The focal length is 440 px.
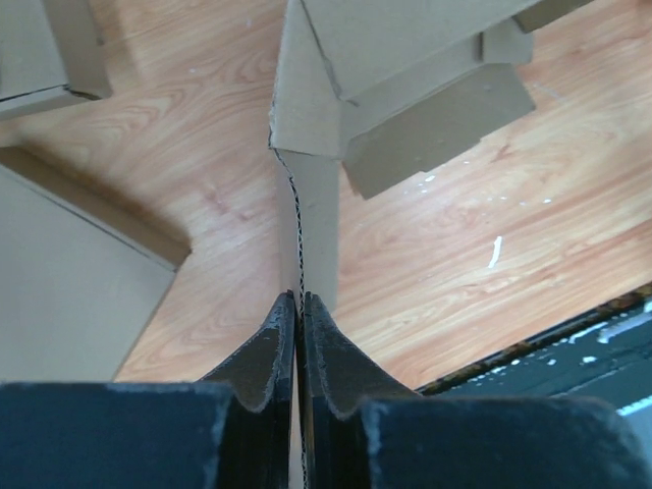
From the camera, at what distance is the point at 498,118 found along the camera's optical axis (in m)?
0.424

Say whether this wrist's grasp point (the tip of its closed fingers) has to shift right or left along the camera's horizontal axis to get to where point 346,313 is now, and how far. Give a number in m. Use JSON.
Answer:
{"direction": "right", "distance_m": 0.030}

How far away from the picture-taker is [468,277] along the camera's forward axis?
0.469 meters

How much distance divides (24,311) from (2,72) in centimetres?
20.1

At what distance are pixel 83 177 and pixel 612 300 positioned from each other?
1.871 feet

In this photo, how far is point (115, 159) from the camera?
399 millimetres

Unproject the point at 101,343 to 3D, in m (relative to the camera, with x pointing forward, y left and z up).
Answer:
(0.378, 0.199, -0.088)

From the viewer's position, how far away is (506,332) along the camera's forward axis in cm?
49.1

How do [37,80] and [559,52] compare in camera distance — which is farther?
[559,52]

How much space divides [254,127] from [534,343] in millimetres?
384

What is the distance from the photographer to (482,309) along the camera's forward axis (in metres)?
0.480

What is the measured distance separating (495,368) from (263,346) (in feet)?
1.553

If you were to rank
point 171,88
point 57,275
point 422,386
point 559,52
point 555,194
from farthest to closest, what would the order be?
1. point 422,386
2. point 555,194
3. point 559,52
4. point 171,88
5. point 57,275

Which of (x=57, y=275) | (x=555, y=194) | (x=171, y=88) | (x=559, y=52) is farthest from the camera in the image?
(x=555, y=194)

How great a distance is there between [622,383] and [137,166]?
0.581 m

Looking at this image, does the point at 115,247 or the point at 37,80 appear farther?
the point at 115,247

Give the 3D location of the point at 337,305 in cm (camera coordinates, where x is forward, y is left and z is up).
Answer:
(46.1, -1.1, -6.3)

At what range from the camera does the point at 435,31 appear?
182 mm

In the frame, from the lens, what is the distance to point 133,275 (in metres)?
0.366

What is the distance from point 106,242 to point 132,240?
0.071 feet

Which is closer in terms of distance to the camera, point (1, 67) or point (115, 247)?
point (1, 67)

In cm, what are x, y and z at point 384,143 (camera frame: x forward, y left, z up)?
(42.1, -5.5, 9.6)

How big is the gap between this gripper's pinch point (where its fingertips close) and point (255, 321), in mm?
318

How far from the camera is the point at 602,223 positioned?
46.9 cm

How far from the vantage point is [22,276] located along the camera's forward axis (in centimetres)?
35.4

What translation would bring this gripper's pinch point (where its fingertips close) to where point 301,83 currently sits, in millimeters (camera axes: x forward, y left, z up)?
(16, 1, 79)

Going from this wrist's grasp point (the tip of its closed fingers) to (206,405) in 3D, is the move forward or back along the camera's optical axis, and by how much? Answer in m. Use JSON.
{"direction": "back", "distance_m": 0.116}
